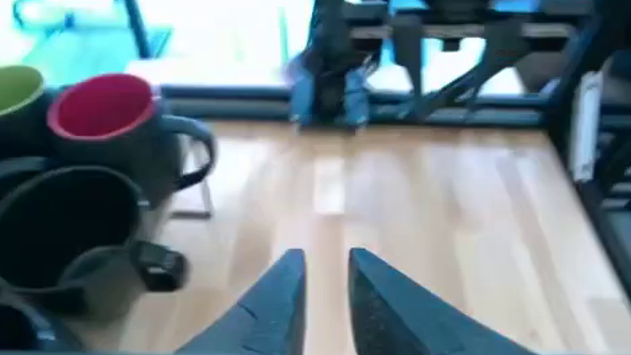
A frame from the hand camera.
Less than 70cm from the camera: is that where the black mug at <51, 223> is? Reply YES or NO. YES
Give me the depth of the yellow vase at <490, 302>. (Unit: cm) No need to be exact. can't see any yellow vase
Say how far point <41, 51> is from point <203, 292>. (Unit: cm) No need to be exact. about 274cm
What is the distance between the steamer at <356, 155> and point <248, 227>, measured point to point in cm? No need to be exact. steamer not visible
